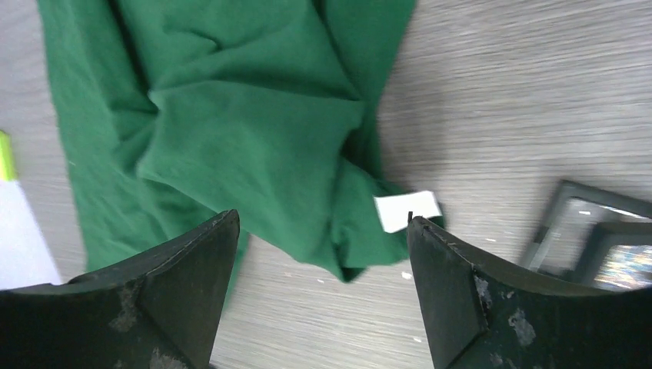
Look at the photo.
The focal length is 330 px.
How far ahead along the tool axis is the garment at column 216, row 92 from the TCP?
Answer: Roughly 10.3 cm.
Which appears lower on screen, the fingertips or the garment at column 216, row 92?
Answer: The fingertips.
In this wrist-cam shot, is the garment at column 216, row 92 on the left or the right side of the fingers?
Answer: Left.
